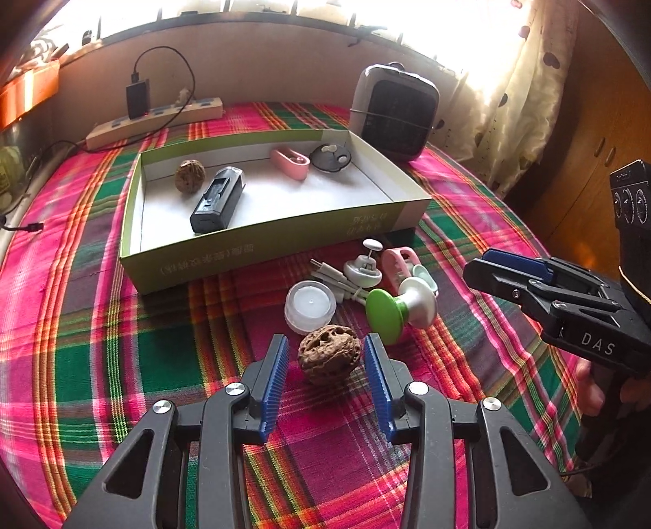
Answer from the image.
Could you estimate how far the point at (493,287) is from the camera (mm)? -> 126 mm
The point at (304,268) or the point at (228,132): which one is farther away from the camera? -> the point at (228,132)
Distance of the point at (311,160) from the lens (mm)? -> 255 mm
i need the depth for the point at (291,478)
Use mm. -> 89 mm
